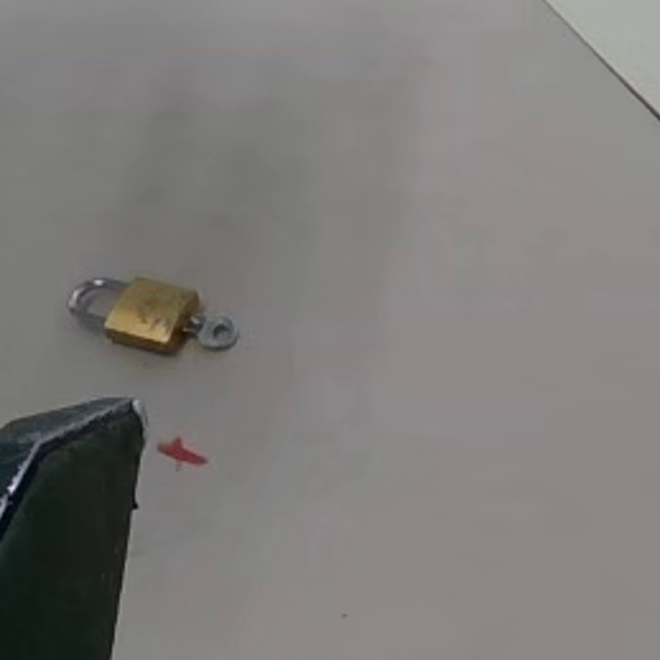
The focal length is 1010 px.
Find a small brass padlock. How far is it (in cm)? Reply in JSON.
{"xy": [151, 317], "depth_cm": 31.2}
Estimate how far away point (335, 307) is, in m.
0.33
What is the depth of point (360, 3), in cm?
44.4
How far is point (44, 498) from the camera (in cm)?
7.4
